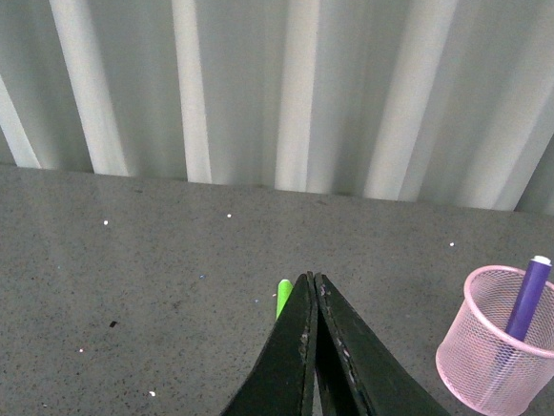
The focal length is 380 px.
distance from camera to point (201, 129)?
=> 55.3 cm
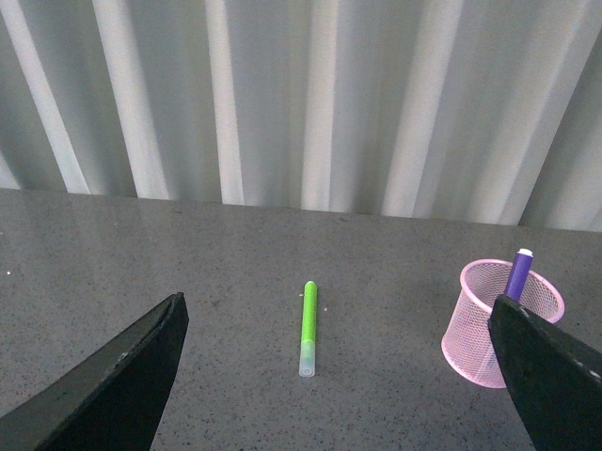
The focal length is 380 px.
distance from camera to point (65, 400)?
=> 6.2 cm
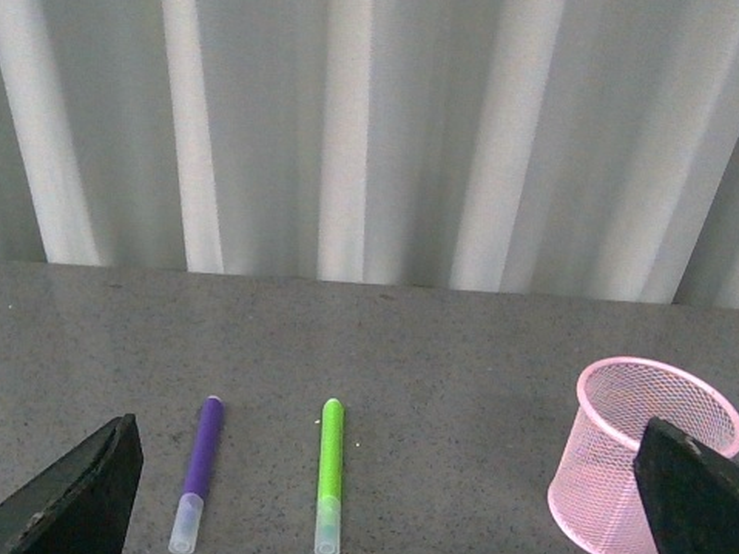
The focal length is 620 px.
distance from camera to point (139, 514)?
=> 38.0 cm
